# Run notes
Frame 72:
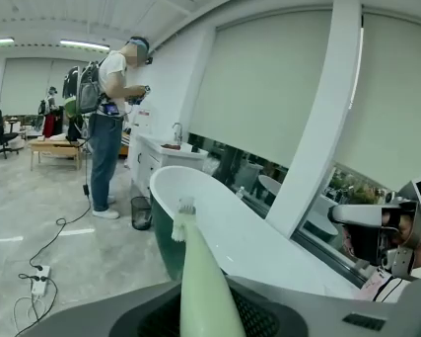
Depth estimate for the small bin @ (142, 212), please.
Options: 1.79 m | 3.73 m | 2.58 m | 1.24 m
1.24 m
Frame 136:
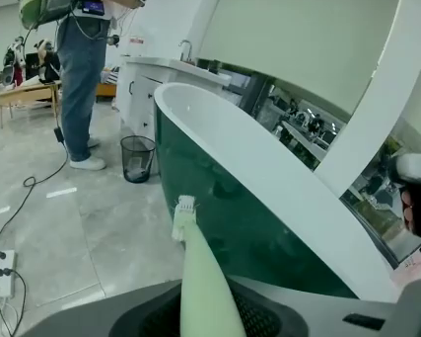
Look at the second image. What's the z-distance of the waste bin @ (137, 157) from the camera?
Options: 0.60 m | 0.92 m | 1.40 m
0.92 m
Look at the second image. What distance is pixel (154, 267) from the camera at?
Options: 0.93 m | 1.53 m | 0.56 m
0.56 m
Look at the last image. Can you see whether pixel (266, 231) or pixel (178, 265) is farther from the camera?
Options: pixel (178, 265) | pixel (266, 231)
pixel (178, 265)
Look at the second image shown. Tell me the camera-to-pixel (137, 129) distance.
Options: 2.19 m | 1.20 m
1.20 m
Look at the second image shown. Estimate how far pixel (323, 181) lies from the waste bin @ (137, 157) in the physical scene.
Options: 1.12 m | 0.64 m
1.12 m
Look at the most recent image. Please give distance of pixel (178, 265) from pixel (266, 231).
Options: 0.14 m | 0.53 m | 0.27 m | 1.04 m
0.53 m
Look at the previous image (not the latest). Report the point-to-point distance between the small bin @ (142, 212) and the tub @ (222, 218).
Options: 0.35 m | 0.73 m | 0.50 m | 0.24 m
0.73 m
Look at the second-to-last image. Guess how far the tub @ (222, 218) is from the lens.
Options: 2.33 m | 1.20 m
1.20 m
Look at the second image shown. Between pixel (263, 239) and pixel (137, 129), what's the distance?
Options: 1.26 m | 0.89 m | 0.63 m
1.26 m
